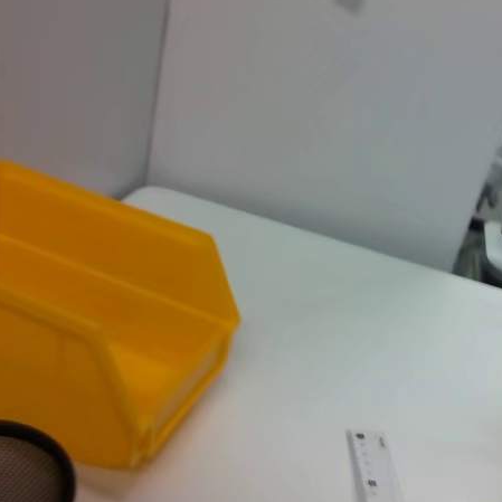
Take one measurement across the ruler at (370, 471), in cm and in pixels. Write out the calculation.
Actual span ~ 3.0 cm
Opposite edges: (352, 474), (393, 468)
Span in pixels = sqrt((393 - 352)**2 + (474 - 468)**2) = 41 px
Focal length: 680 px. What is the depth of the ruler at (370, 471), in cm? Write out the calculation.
Depth = focal length * actual span / span in pixels = 680 * 3.0 / 41 = 49.8 cm
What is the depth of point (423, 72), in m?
0.746
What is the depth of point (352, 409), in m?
0.540
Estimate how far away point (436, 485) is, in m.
0.485
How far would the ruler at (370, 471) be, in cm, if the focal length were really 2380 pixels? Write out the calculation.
Depth = focal length * actual span / span in pixels = 2380 * 3.0 / 41 = 174.1 cm
